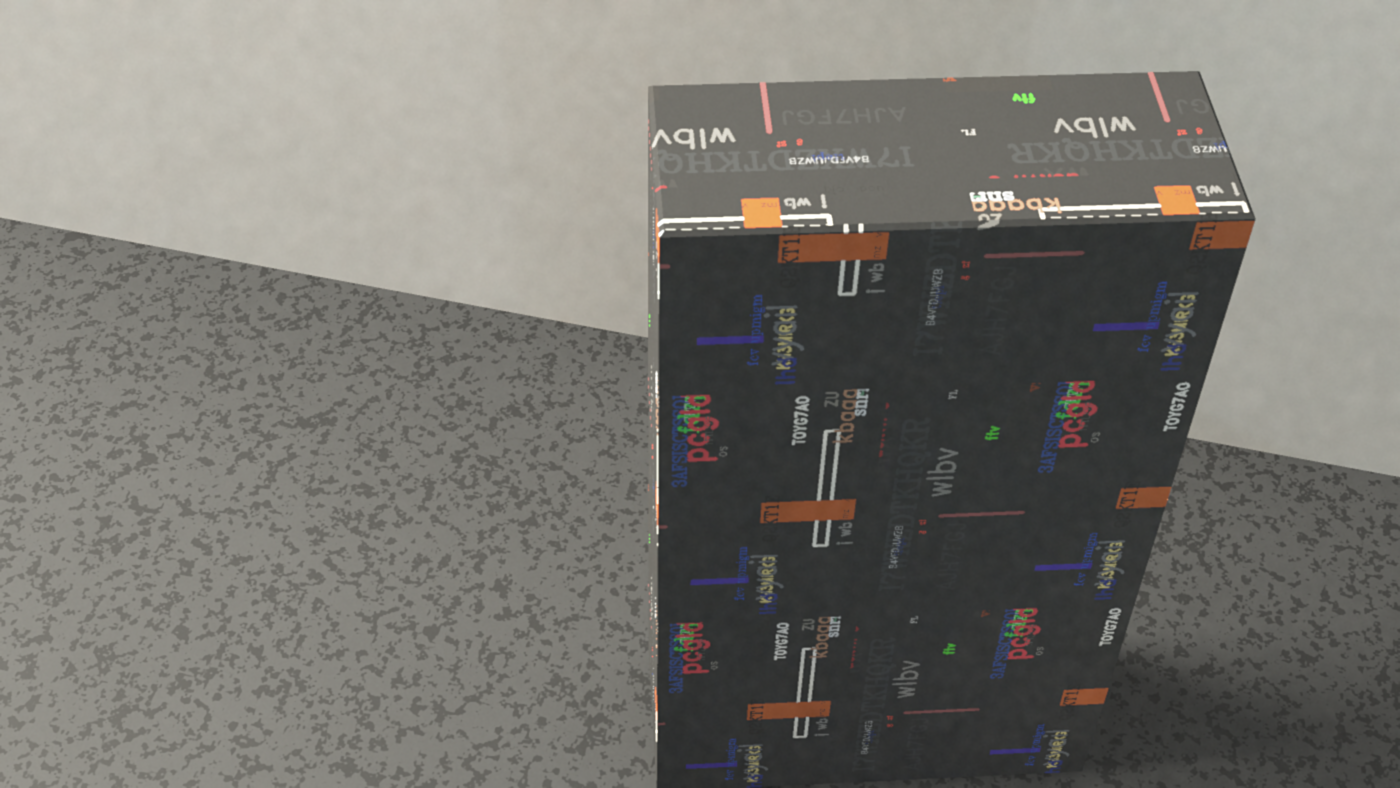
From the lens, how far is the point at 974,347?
321 millimetres

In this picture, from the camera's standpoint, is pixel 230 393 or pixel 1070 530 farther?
pixel 230 393

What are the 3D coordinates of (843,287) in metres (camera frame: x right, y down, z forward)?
(0.023, -0.017, 0.309)

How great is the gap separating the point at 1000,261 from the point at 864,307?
2.3cm

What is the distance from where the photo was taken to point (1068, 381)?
0.329m

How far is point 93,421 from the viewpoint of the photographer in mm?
489

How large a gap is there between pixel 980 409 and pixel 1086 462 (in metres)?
0.026

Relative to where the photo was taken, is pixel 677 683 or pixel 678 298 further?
pixel 677 683

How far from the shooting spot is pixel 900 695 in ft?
1.306

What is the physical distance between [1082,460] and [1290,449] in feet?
0.536

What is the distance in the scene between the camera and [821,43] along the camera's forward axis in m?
0.430

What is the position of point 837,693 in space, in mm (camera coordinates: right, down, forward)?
(28, 61, 396)

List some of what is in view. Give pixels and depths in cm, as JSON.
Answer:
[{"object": "box", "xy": [917, 410], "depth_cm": 33.2}]

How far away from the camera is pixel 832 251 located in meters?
0.303

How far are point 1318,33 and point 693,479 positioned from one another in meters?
0.166

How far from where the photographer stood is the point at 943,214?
301mm

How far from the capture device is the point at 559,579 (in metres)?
0.459
